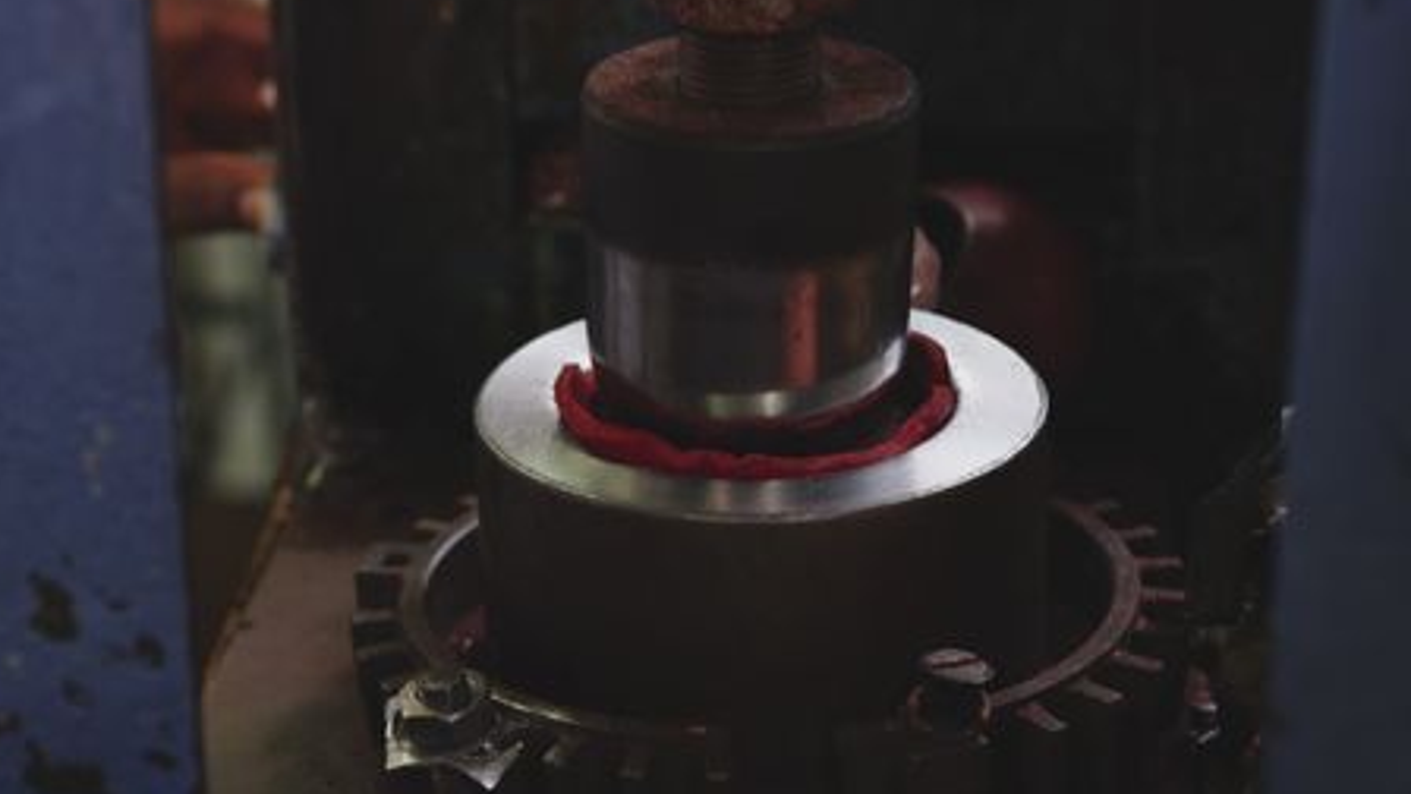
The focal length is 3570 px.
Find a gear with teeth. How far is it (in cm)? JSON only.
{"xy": [688, 767], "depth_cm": 104.6}
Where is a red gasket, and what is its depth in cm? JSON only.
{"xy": [751, 461], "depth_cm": 105.4}
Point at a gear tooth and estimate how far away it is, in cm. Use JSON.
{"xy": [1040, 764], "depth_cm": 105.4}
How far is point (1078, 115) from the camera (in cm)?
126.5
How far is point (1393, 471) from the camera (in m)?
0.828
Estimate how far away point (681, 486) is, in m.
1.054
